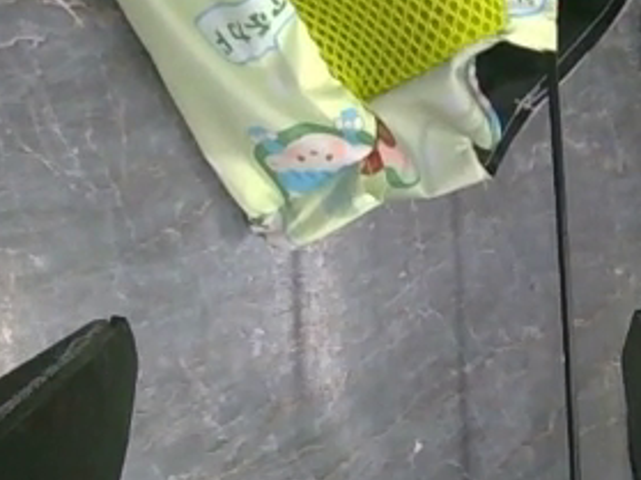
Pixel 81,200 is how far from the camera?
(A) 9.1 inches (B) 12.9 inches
B

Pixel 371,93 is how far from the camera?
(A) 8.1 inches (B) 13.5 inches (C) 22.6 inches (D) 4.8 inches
B

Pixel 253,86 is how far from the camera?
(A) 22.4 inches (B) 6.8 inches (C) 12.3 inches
C

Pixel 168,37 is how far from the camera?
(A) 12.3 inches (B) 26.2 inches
A

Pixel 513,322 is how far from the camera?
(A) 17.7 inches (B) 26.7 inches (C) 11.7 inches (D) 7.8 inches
A

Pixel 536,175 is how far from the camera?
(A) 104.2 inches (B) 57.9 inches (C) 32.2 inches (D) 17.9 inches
D

